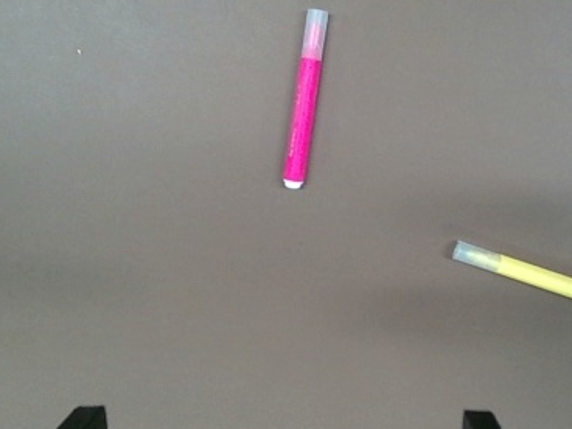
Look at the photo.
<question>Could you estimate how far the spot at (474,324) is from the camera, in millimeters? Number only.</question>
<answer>484</answer>
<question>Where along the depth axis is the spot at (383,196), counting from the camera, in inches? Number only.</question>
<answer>18.5</answer>
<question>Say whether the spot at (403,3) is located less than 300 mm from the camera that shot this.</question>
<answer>No</answer>
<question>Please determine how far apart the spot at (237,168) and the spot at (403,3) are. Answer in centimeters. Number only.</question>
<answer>17.7</answer>
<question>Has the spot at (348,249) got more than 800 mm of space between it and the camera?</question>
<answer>No</answer>
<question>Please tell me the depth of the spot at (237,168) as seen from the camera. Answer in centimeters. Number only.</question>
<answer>47.5</answer>
